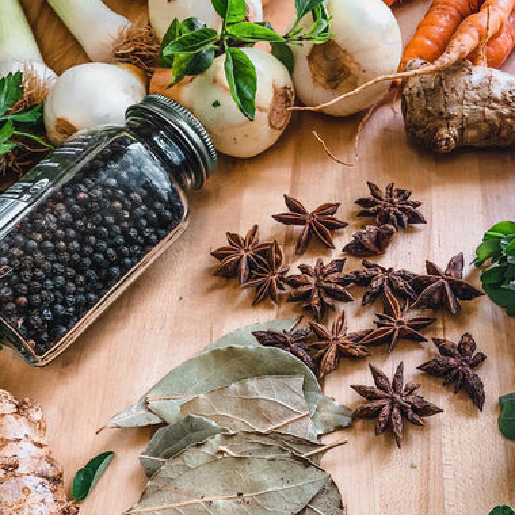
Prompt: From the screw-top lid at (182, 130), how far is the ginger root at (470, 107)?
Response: About 13.2 cm.

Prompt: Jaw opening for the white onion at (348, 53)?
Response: About 5.7 cm.

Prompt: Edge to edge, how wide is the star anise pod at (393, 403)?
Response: About 3.0 cm.

